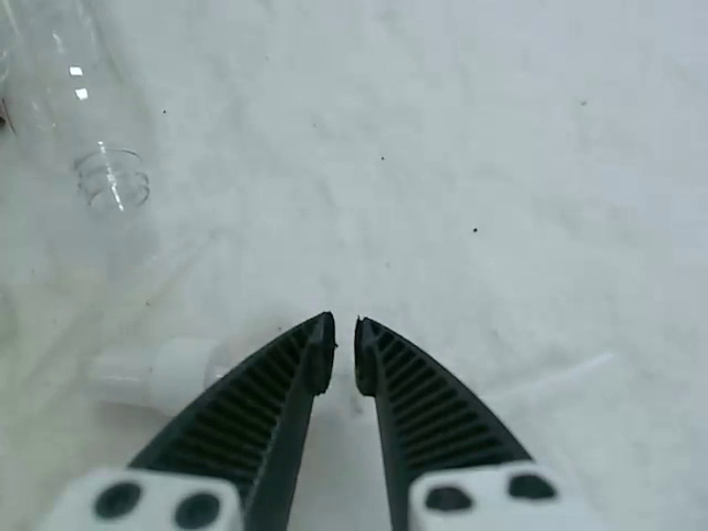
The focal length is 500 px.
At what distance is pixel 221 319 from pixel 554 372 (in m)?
0.105

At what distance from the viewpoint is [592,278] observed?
153 mm

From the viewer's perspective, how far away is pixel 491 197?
0.162m

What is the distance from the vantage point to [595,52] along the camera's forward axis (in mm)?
168

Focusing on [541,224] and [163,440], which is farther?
[541,224]

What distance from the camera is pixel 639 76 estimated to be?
16.5cm

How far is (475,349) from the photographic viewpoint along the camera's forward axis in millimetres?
152

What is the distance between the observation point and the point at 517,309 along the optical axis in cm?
15.4

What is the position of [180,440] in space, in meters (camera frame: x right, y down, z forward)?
(-0.032, 0.030, 0.087)

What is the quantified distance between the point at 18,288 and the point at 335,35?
0.142 meters

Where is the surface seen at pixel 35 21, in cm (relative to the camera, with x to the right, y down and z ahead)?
(-13.0, -9.7, 19.6)

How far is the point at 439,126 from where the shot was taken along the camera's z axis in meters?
0.169

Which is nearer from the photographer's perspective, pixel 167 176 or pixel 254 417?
pixel 254 417

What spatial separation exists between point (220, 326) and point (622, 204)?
13.4 centimetres

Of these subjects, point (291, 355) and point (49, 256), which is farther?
point (49, 256)

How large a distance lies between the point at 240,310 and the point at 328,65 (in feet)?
0.300

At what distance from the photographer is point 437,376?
0.359ft
